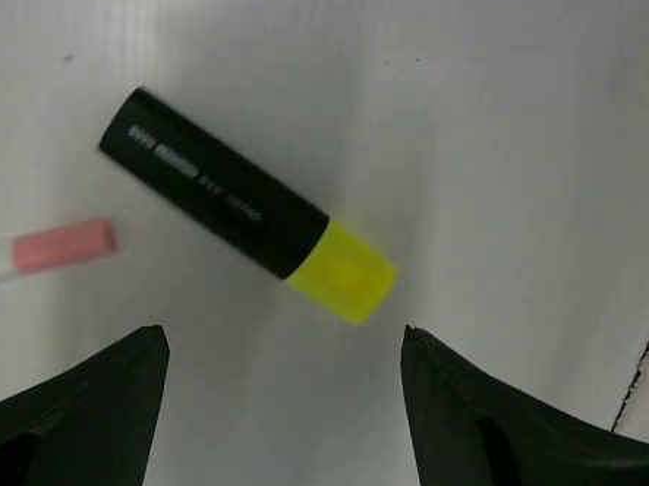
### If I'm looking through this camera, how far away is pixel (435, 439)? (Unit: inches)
4.3

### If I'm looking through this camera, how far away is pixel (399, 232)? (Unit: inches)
8.2

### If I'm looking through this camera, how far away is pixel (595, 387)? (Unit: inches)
9.9

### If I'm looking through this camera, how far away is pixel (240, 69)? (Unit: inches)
7.1

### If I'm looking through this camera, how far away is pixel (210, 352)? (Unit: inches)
8.3

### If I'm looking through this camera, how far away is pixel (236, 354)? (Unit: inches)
8.4

